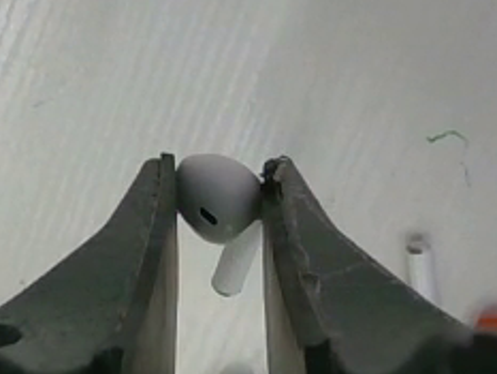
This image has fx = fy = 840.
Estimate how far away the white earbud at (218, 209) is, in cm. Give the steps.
Actual size: about 1.5 cm
Edges: (218, 154), (218, 242)
Apparent size = 242 - 154 = 88 px
Depth = focal length * actual size / apparent size = 840 * 1.5 / 88 = 14.3 cm
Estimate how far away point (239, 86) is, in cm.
21.5
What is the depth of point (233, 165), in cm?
14.4
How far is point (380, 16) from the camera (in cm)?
21.2
